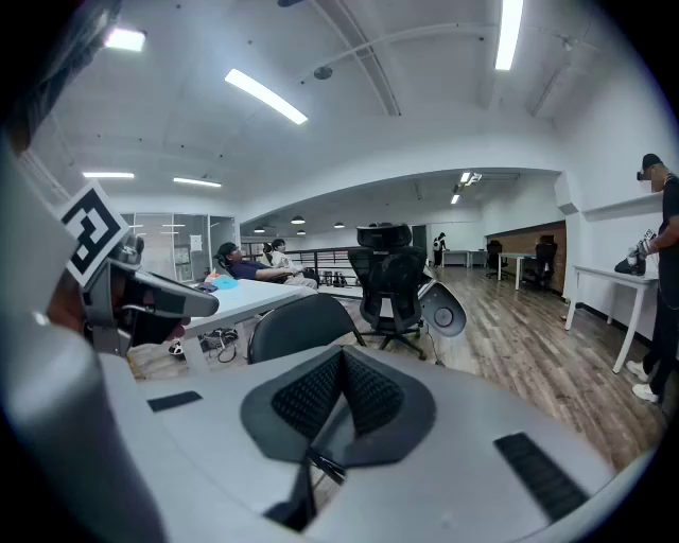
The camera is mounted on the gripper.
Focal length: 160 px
Operator: Measure the surface at 213,370 to the surface at 463,329, straight line. In cm, please. Leave out the unit.
Robot: 221.3
Operator: Depth to the surface at 463,329, please. In cm, please. Leave out the unit.
Robot: 106.7
Operator: Estimate the camera's range to the surface at 213,370. In cm, please. Leave out the unit.
Robot: 109.3
Operator: How far away from the viewer does the surface at 338,320 sit (cm)? Leave out the unit.
Robot: 63.5
